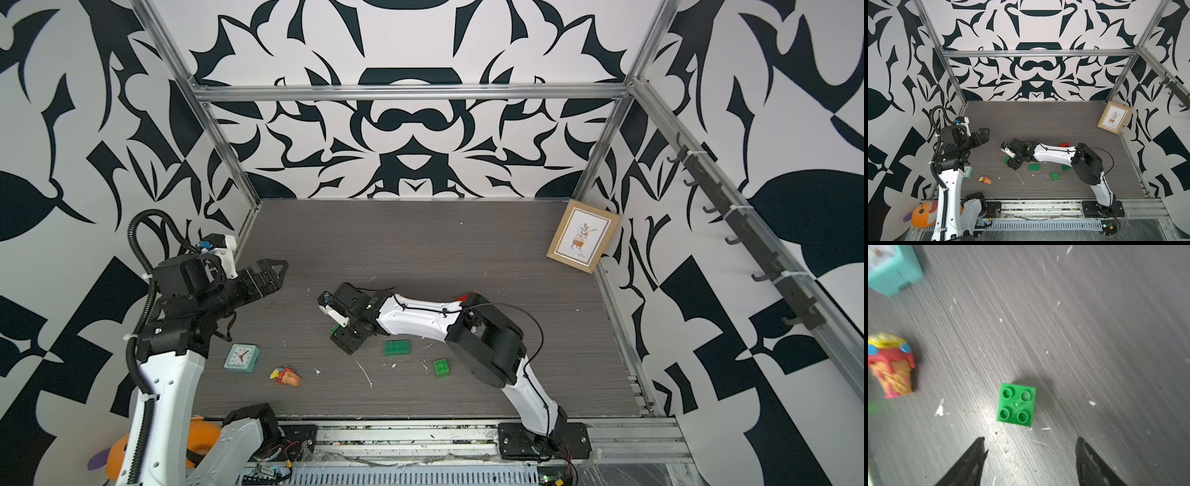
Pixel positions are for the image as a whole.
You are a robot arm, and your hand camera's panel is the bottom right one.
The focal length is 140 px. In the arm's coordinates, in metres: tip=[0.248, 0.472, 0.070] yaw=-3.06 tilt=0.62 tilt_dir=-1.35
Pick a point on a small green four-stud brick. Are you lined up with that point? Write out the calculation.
Small green four-stud brick: pixel (1016, 404)
Where the gripper would land, going straight down: (1038, 423)
Gap right in the picture: about -0.016 m
Gap up in the picture: about 0.022 m
Picture right, in the arm's axes = (cos(yaw), sin(yaw)) = (cos(-3.06), sin(-3.06)) = (-0.997, -0.082)
Picture up, in the arm's axes = (-sin(yaw), cos(yaw)) = (0.082, -0.997)
Move = gap right * picture right + gap up * picture up = -0.016 * (-0.997, -0.082) + 0.022 * (0.082, -0.997) = (0.018, -0.021) m
Target = tip + move = (0.248, 0.472) + (0.018, -0.021) = (0.266, 0.451) m
Distance to move = sqrt(0.018^2 + (-0.021)^2) = 0.028 m
Lined up (within 0.02 m)? 0.028 >= 0.02, so no
